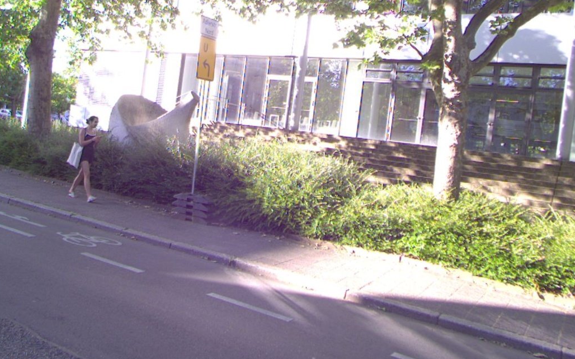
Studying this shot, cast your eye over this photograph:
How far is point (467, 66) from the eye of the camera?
8.55m

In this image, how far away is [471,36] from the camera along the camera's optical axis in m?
8.60

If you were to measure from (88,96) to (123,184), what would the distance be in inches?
823

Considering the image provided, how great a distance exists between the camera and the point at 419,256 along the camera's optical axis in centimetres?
838

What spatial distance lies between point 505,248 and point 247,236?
12.6 feet

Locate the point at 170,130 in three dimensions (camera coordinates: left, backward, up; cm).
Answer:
(267, -1238, 109)

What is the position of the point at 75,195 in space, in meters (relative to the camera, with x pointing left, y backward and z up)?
(4.19, -10.65, -0.31)

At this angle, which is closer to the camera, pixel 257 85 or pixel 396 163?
pixel 396 163

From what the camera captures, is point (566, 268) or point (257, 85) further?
point (257, 85)

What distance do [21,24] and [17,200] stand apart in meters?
6.57

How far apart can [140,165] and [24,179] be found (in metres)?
3.26

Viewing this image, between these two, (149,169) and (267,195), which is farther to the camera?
(149,169)

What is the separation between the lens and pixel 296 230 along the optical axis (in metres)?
9.25

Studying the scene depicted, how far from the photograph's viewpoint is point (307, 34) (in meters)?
19.2

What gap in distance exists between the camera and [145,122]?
13.4 metres

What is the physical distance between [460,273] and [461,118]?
2.23 meters

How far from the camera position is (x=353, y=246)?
8779mm

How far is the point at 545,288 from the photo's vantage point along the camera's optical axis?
303 inches

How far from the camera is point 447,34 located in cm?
847

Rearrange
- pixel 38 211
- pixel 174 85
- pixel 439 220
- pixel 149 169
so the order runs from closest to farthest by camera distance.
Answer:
pixel 439 220 → pixel 38 211 → pixel 149 169 → pixel 174 85

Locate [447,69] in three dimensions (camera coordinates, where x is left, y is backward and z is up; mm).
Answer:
(-2396, -8495, 1605)

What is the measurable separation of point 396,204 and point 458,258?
1357 millimetres

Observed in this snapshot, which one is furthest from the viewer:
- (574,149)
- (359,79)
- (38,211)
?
(359,79)
